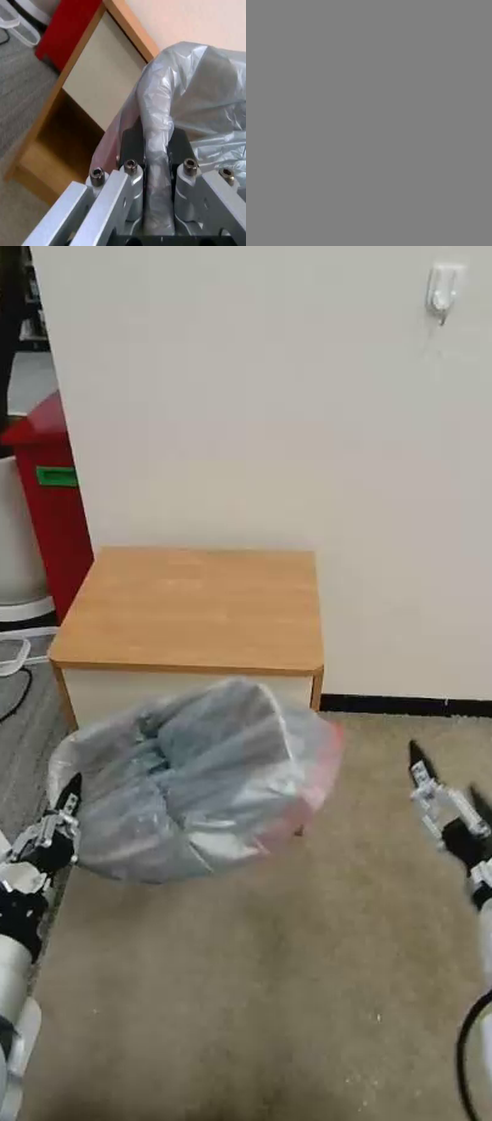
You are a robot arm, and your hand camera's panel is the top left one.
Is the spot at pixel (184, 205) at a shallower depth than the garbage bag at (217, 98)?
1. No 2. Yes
2
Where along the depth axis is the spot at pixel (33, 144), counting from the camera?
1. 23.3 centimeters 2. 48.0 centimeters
2
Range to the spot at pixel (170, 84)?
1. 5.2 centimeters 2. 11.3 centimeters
2
